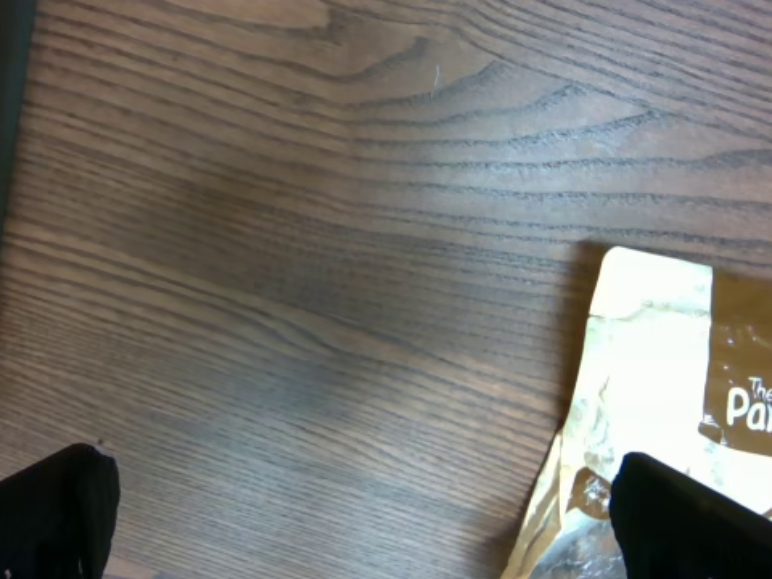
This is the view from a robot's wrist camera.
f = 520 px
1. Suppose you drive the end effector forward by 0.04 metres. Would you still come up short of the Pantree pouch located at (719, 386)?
Yes
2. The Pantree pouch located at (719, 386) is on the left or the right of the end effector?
Right
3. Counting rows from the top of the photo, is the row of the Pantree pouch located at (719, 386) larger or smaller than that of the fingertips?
Smaller
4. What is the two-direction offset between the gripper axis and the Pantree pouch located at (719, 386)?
0.135 metres right, 0.045 metres down
